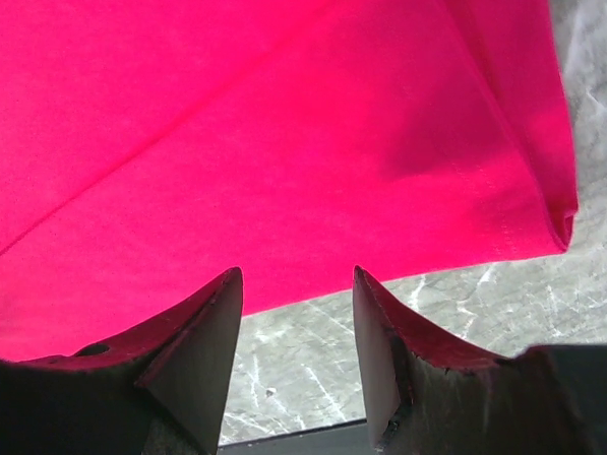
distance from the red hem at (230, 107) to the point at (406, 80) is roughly 7 cm
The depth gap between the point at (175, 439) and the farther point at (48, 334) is 25 cm.
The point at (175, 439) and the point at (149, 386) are 2 cm apart.
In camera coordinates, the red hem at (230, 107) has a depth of 16 cm.
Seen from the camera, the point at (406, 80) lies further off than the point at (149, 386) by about 7 cm.
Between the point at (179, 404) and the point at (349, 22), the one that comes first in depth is the point at (179, 404).
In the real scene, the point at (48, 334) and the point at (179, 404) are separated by 31 cm, point to point.
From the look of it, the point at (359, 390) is 30 cm from the camera.
